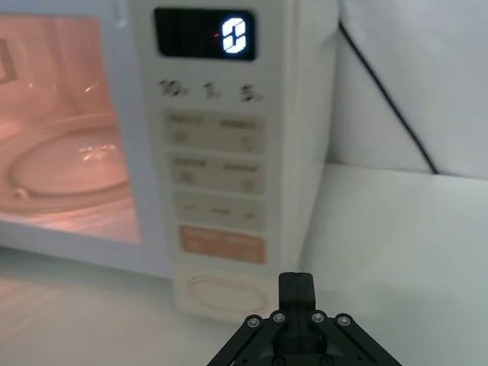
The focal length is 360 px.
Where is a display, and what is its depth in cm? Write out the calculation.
Pixel: (219, 34)
Opposite edges: (203, 57), (205, 9)
Span in the image = √((205 - 203)² + (57 - 9)²) = 48 px
Real span ≈ 2.2 cm
Depth = focal length · real span / span in the image = 360 · 2.2 / 48 = 16.5 cm
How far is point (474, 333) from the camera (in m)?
0.281
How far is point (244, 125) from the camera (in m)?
0.194
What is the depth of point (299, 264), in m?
0.346
